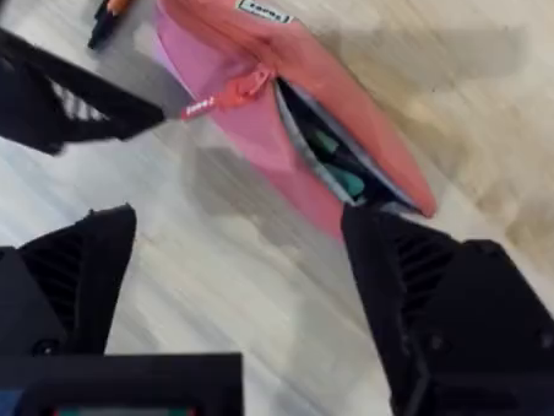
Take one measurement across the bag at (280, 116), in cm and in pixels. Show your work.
Actual size ≈ 8.0 cm
Opposite edges: (247, 158), (331, 55)
Size in the image = √((331 − 247)² + (158 − 55)²) = 133 px
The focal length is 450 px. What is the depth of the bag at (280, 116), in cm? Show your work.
Depth = focal length × actual size / size in the image = 450 × 8.0 / 133 = 27.1 cm
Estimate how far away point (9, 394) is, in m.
0.094
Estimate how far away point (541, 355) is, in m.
0.103
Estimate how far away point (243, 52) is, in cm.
25.6
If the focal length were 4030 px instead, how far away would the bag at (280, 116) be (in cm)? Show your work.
Depth = focal length × actual size / size in the image = 4030 × 8.0 / 133 = 242.4 cm
